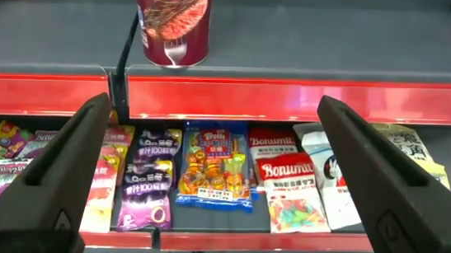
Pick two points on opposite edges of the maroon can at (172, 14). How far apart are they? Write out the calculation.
True size ≈ 5.9 cm
Edges: (138, 14), (209, 14)
Size in pixels = 209 - 138 = 71 px
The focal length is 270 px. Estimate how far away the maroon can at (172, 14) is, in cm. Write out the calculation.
Depth = focal length × true size / size in pixels = 270 × 5.9 / 71 = 22.4 cm
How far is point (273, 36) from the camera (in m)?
0.29
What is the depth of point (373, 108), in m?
0.24
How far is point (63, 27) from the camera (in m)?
0.30
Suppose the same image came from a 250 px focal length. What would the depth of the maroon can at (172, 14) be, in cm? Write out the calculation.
Depth = focal length × true size / size in pixels = 250 × 5.9 / 71 = 20.8 cm
